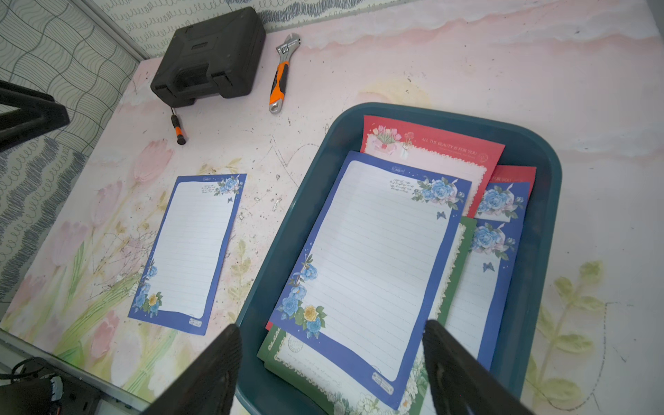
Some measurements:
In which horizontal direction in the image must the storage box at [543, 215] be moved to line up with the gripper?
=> left
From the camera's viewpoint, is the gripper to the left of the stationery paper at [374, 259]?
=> yep
